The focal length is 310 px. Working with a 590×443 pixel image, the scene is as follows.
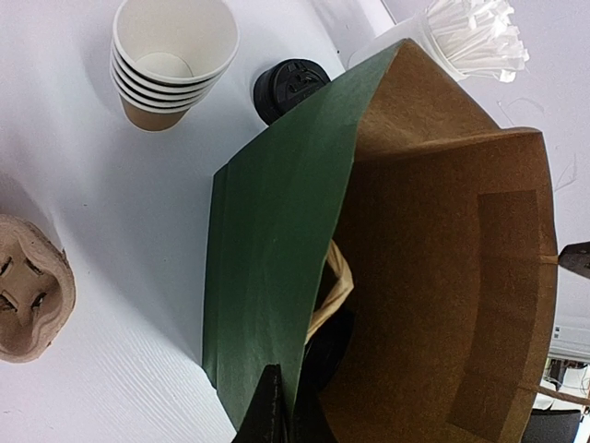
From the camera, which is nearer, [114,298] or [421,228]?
[421,228]

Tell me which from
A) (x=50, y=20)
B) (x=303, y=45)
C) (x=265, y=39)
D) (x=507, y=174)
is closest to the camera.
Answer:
(x=507, y=174)

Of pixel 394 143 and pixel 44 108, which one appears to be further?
pixel 44 108

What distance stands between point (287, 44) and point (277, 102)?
123 mm

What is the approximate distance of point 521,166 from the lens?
13.9 cm

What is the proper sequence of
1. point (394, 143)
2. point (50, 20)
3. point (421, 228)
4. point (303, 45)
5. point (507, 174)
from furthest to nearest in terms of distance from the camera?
point (303, 45)
point (50, 20)
point (421, 228)
point (394, 143)
point (507, 174)

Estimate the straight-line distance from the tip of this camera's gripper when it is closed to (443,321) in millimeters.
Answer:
148

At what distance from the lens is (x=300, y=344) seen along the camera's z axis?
7.8cm

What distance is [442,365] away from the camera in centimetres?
18.2

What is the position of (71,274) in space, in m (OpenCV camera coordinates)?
(-0.166, 0.045, 0.201)

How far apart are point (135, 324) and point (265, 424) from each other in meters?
0.26

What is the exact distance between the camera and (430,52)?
0.30 m

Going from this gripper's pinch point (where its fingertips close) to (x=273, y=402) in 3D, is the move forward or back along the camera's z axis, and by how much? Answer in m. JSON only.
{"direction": "back", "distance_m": 0.024}

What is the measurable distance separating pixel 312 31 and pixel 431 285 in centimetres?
37.8

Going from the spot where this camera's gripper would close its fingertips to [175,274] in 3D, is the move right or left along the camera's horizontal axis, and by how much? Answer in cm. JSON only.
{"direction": "left", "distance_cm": 11.0}

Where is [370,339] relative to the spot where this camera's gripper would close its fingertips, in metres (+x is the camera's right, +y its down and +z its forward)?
(0.071, 0.051, 0.151)

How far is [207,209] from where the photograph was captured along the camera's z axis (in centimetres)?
31.6

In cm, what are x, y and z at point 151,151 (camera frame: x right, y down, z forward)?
(-13.6, -6.5, 29.2)

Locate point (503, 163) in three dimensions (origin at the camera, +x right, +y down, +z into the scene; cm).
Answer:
(12.5, -3.0, 14.8)

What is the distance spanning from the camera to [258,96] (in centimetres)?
33.7

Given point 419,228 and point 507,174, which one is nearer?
point 507,174

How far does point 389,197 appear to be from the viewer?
233mm

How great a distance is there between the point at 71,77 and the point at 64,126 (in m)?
0.06

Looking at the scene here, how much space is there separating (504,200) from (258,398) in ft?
0.55

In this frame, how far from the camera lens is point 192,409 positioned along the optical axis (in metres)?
0.29

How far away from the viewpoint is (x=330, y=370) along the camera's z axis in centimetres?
25.6

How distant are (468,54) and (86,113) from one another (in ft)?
1.36
